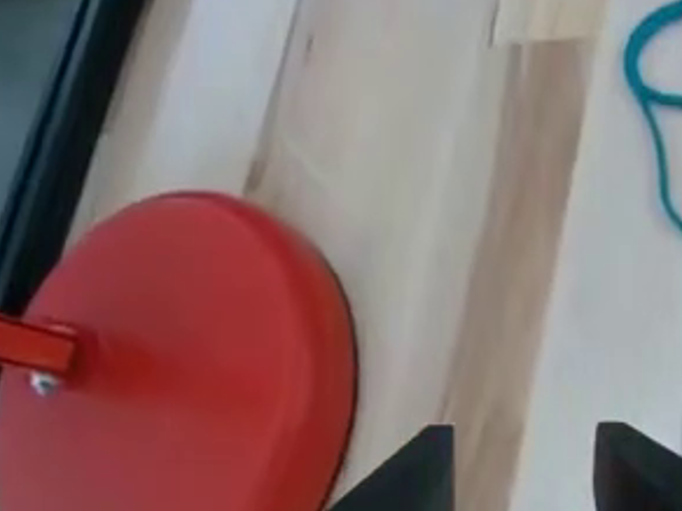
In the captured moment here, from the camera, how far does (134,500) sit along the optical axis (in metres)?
0.243

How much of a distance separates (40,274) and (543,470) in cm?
23.7

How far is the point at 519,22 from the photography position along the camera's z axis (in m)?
0.259

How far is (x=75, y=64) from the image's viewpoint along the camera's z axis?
0.363 metres

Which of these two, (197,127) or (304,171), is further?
(197,127)

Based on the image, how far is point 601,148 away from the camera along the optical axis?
22.5 cm

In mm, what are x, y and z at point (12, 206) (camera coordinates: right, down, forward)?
(-136, -19, 348)

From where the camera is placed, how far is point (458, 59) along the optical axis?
0.877 ft

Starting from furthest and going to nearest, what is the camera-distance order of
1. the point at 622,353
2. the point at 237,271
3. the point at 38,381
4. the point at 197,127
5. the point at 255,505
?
1. the point at 197,127
2. the point at 38,381
3. the point at 237,271
4. the point at 255,505
5. the point at 622,353

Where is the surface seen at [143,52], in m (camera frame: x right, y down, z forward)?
(-0.086, -0.090, 0.368)

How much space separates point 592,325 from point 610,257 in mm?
21

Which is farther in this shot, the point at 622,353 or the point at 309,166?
the point at 309,166

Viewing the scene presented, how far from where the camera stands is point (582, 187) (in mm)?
224

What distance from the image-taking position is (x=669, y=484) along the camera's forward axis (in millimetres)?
78

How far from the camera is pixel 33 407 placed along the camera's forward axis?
0.920ft

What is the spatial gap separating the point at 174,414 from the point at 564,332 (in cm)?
12.4

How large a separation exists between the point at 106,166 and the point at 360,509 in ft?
0.999

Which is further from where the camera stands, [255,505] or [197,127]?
[197,127]

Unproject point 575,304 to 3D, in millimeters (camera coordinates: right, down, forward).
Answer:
(68, 14, 213)

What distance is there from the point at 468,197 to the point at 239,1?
156 millimetres

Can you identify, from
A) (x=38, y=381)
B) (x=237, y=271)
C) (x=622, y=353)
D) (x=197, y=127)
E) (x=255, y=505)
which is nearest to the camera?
(x=622, y=353)

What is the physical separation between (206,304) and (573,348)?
12.0 centimetres

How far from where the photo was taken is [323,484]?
0.232m
